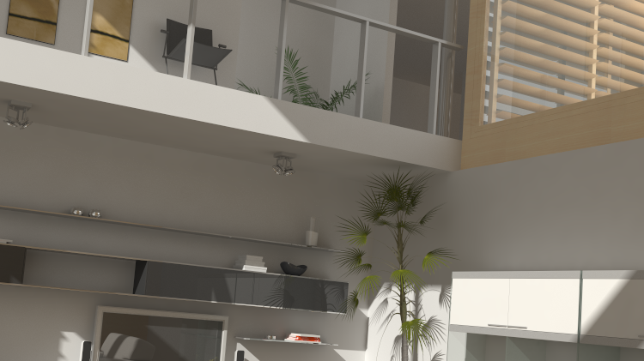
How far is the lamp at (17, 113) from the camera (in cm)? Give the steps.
Edge pixels: (5, 116), (31, 122)
True size ~ 20.0 cm
Size in the image = sqrt((31 - 5)**2 + (122 - 116)**2) = 27 px
Focal length ~ 760 px
Depth = focal length * true size / size in the image = 760 * 20.0 / 27 = 563.0 cm
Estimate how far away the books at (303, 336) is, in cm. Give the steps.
Edge pixels: (288, 336), (319, 338)
True size ~ 29.9 cm
Size in the image = sqrt((319 - 288)**2 + (338 - 336)**2) = 31 px
Depth = focal length * true size / size in the image = 760 * 29.9 / 31 = 733.0 cm
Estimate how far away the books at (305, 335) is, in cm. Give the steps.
Edge pixels: (287, 336), (320, 335)
True size ~ 30.6 cm
Size in the image = sqrt((320 - 287)**2 + (336 - 335)**2) = 33 px
Depth = focal length * true size / size in the image = 760 * 30.6 / 33 = 704.7 cm
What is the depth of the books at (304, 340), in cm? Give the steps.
Edge pixels: (284, 339), (320, 340)
True size ~ 33.7 cm
Size in the image = sqrt((320 - 284)**2 + (340 - 339)**2) = 36 px
Depth = focal length * true size / size in the image = 760 * 33.7 / 36 = 711.4 cm
